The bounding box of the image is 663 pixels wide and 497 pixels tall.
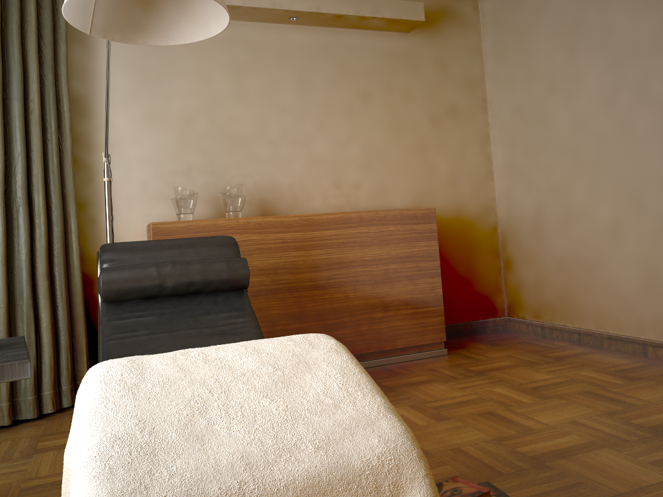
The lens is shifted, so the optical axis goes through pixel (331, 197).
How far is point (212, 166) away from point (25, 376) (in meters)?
2.22

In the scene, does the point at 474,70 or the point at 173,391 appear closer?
the point at 173,391

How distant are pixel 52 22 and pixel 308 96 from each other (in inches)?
60.6

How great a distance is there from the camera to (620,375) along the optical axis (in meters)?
2.76

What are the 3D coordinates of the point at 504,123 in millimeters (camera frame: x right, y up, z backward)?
(1240, 524, -4093)

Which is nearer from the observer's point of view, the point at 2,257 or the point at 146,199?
the point at 2,257

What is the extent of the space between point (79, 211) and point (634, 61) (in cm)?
315

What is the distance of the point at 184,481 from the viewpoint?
939mm

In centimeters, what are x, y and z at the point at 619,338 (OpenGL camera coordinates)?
(163, -80, -323)

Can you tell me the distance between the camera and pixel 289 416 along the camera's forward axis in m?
1.11

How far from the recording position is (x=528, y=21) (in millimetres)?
3823

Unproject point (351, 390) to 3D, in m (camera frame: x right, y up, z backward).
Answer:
(0.04, -0.41, -1.20)

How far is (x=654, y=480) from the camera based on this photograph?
1.64 m

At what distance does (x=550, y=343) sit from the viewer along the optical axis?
11.8 feet

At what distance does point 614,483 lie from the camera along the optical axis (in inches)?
64.5

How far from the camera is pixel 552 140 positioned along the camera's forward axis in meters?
3.66

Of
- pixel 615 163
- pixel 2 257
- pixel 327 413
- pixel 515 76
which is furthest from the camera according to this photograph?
pixel 515 76

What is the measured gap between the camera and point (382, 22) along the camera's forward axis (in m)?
3.83

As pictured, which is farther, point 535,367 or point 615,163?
point 615,163

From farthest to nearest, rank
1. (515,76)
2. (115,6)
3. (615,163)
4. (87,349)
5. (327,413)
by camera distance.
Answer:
(515,76)
(615,163)
(87,349)
(115,6)
(327,413)

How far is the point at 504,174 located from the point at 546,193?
0.44 m

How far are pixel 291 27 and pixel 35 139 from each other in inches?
68.1

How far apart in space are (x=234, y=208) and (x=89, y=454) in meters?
2.23
